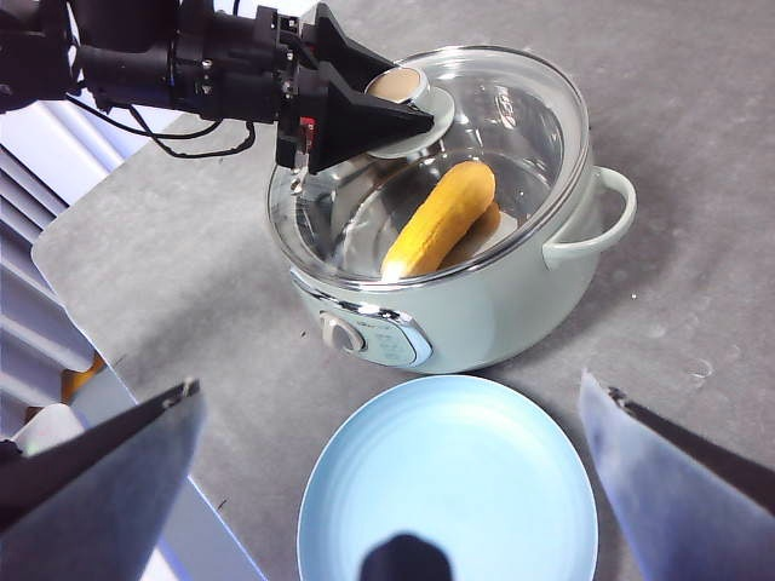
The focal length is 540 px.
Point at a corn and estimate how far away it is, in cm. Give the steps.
Position in the image: (438, 220)
Edges: (417, 208), (458, 242)
Span in the image = sqrt((458 - 417)**2 + (242 - 208)**2) = 53 px
Real span ~ 4.2 cm
Distance from the camera = focal length * real span / span in the image = 540 * 4.2 / 53 = 42.8 cm
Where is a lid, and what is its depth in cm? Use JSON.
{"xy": [521, 109], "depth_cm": 42.1}
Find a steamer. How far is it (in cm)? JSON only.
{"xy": [484, 315], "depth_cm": 35.3}
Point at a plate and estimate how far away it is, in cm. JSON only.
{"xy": [448, 485], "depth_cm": 38.2}
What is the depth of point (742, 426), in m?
0.349
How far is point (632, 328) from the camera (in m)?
0.409
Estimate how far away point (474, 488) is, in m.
0.375
